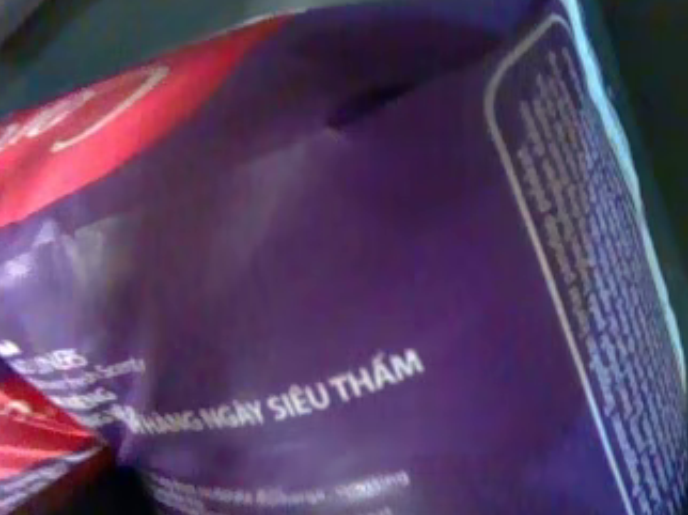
Sideways and up-down adjustment to point the claw at the purple pack at (274, 266)? Tell me briefly. Translate 1.1 centimetres to the left and 4.2 centimetres up.
